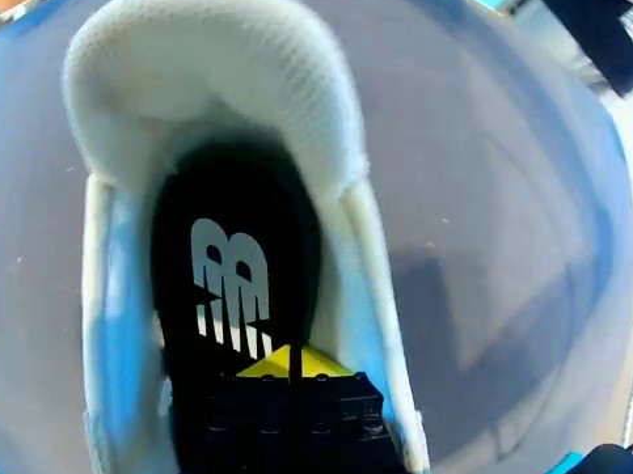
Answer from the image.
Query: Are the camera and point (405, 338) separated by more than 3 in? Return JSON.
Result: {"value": true}
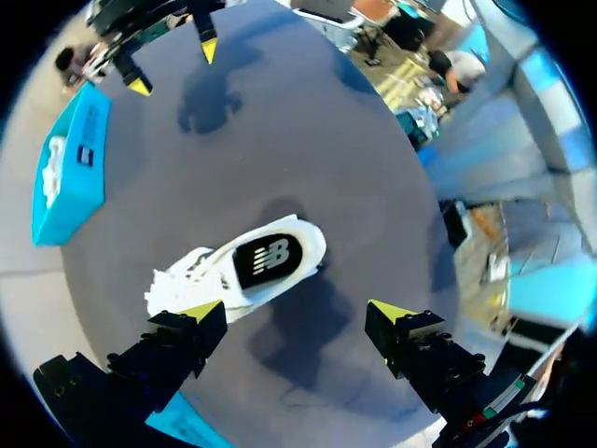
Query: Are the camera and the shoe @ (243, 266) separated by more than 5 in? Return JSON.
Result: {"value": true}
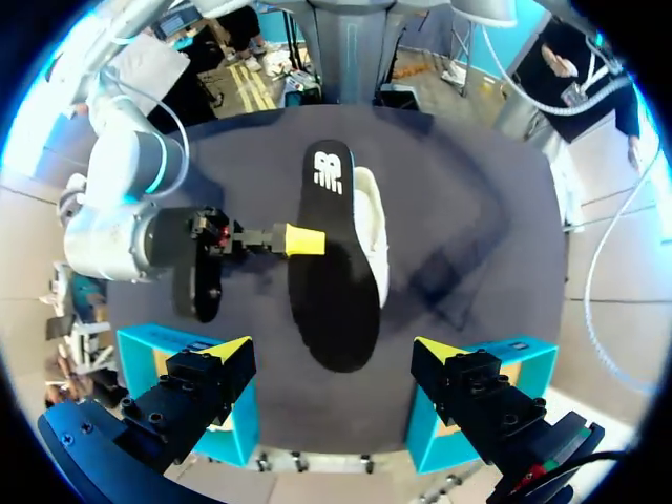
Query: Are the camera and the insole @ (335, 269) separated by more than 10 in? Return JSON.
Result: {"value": false}
